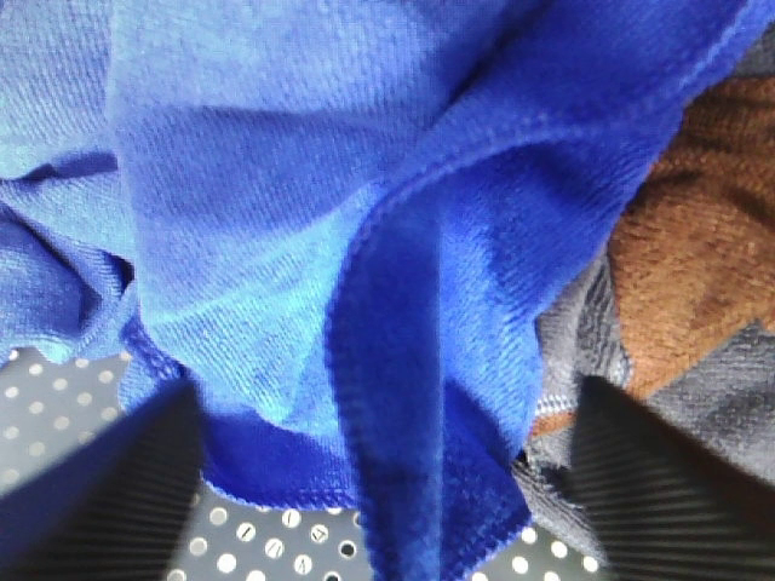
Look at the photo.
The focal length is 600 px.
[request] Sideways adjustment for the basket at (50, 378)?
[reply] Left 0.114 m.
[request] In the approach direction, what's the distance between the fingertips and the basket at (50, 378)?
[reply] About 0.080 m.
